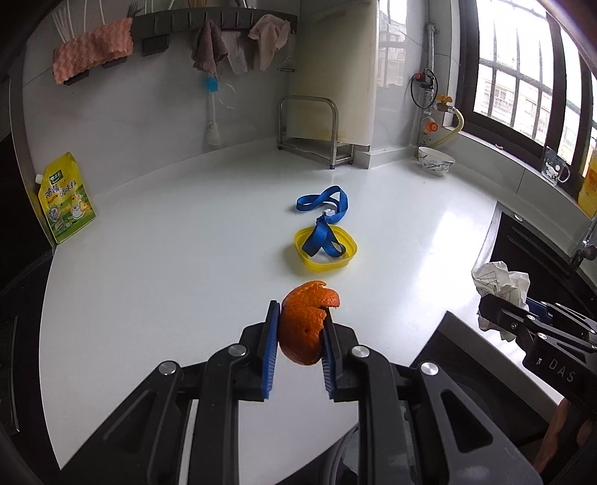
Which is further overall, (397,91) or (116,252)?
(397,91)

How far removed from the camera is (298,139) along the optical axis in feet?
2.035

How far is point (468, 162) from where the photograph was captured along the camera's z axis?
0.547 m

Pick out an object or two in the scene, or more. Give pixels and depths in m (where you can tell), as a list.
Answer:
- steel rack (335,127): 0.445 m
- paper ball (500,284)
- blue lanyard (323,220): 0.289 m
- yellow lid (325,254)
- white counter (168,269): 0.261 m
- yellow pouch (67,198)

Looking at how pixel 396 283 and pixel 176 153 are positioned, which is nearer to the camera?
pixel 396 283

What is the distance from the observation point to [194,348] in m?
0.186

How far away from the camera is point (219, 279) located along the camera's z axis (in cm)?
25.2

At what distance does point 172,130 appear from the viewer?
1.385ft

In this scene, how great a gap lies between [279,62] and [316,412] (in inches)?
27.42

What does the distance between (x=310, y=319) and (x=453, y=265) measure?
0.281 m

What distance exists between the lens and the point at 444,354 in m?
0.243

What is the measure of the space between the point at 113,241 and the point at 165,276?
0.169 meters

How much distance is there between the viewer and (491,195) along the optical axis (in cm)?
50.0

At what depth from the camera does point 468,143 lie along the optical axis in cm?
52.1

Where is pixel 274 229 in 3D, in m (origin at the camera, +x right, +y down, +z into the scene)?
(-0.034, -0.030, 0.328)

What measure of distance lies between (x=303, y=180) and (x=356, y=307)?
31.6 cm

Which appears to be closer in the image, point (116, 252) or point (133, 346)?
point (133, 346)

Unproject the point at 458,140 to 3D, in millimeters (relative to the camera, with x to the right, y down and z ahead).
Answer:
(520, -356, 546)
